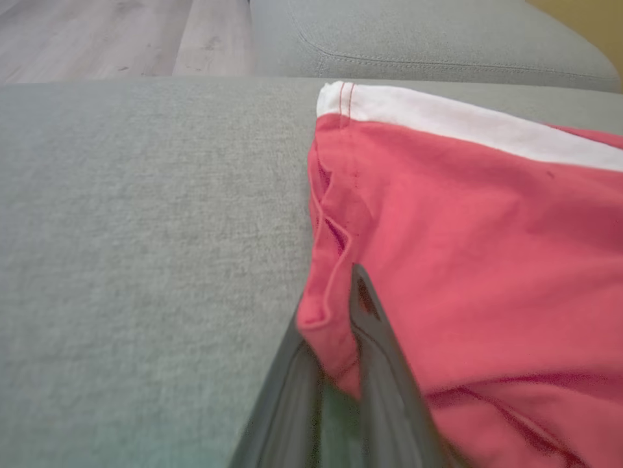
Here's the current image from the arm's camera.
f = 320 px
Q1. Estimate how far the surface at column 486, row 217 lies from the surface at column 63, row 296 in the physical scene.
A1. 15.1 centimeters

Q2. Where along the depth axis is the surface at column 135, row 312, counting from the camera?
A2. 9.6 centimeters

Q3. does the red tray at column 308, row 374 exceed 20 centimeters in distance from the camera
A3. no red tray in view

